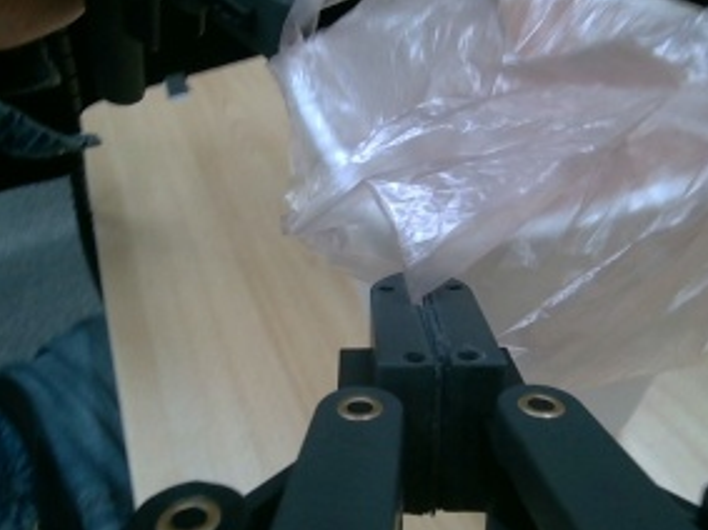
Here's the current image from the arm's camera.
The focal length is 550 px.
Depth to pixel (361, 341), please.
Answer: 0.291 meters
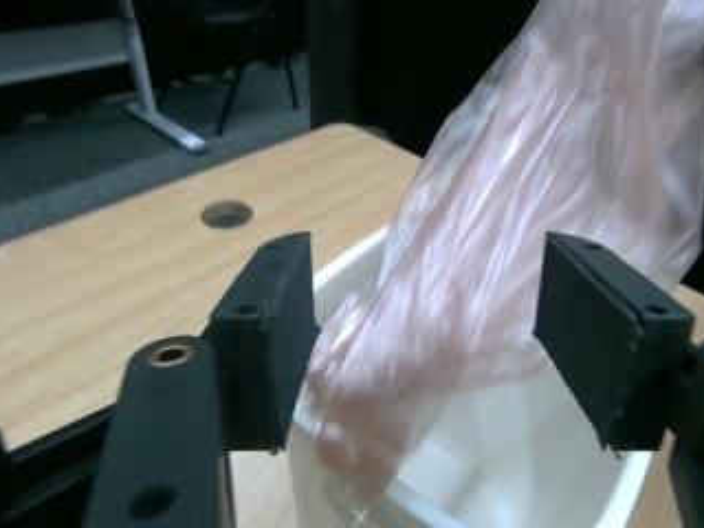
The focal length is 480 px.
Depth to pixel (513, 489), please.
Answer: 0.268 meters
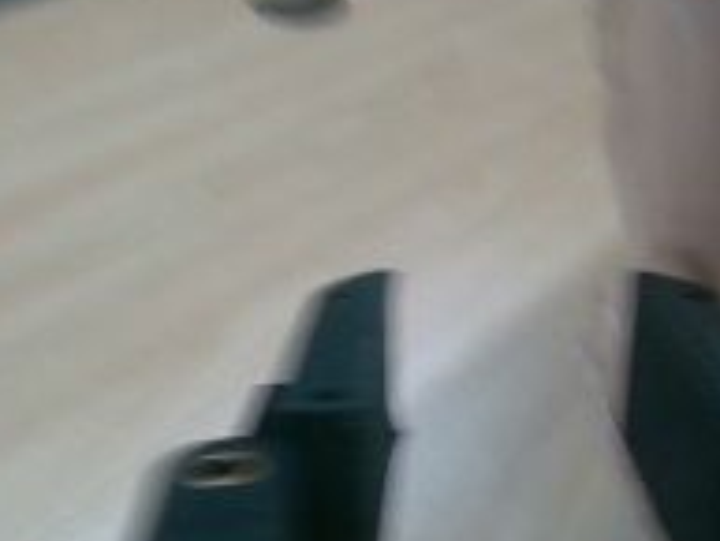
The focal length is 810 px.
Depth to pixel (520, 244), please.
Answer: 0.290 meters
